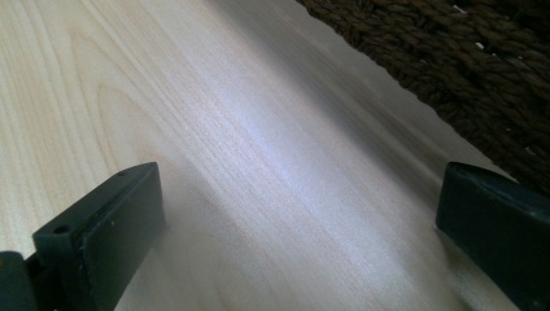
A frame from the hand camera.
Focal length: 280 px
Input: Pixel 497,22 to pixel 402,90, how far? In cm, please. Number only.
Output: 4.3
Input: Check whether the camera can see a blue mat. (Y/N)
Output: N
